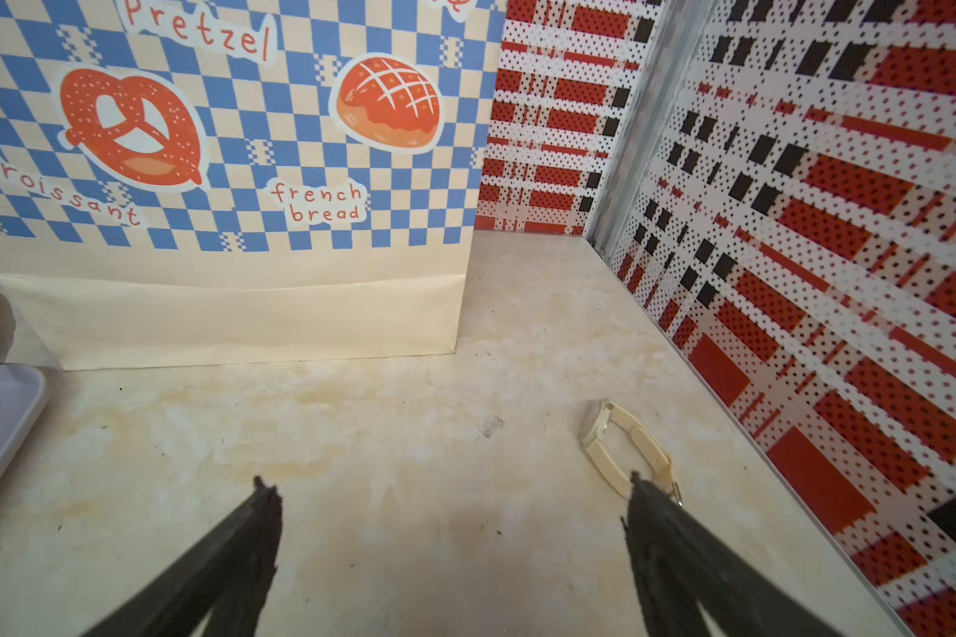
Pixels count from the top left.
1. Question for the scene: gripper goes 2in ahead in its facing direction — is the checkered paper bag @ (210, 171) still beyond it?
yes
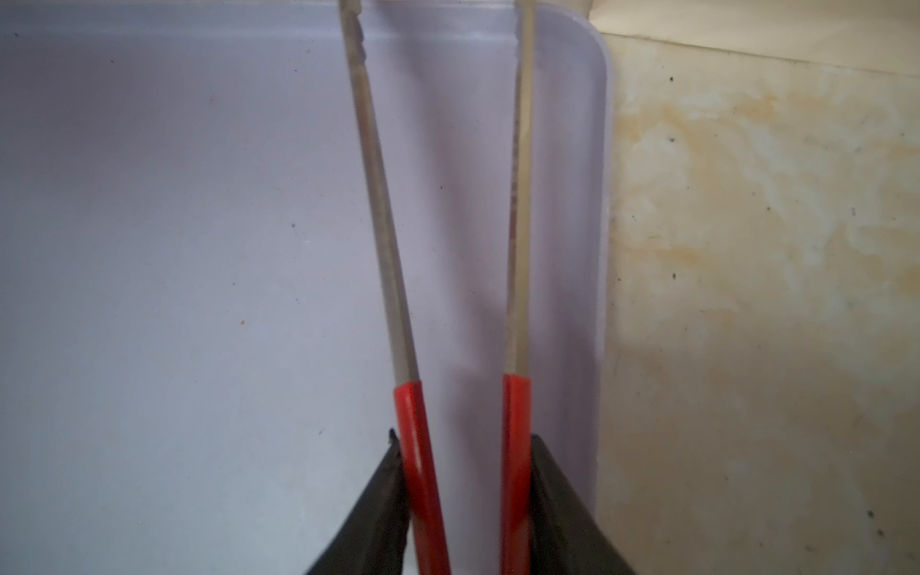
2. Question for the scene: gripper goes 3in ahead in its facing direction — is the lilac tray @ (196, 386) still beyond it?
no
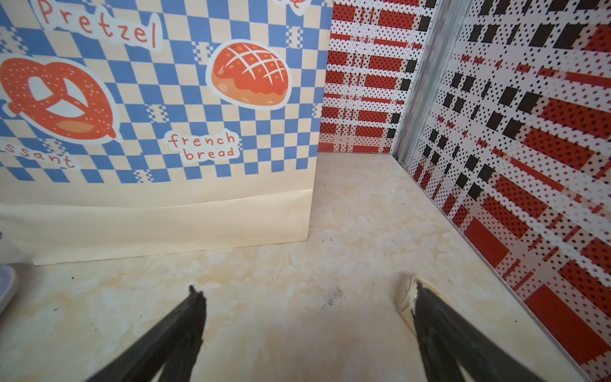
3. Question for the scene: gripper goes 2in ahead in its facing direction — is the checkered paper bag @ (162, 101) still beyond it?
yes
